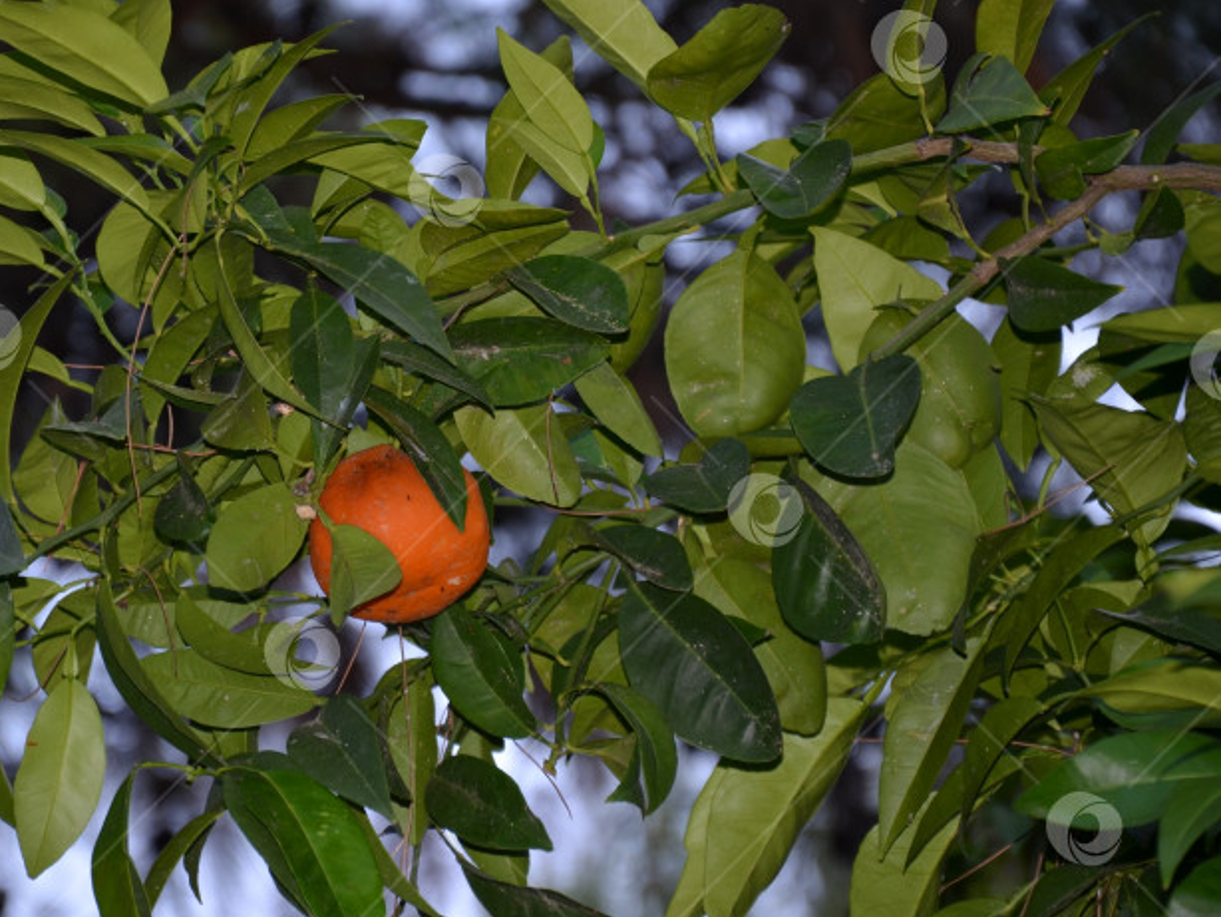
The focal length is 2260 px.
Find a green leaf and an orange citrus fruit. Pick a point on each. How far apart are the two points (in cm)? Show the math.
Green leaf: at (128, 904), depth ≈ 73.3 cm
Orange citrus fruit: at (404, 534), depth ≈ 78.1 cm
Difference in the image plane ≈ 14.9 cm
Depth difference = 78.1 - 73.3 = 4.8 cm
Distance = √(difference in the image plane² + depth difference²) = √(14.9² + 4.8²) = 15.7 cm
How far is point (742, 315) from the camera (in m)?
0.810
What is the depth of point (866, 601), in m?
0.765
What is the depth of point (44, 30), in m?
0.755
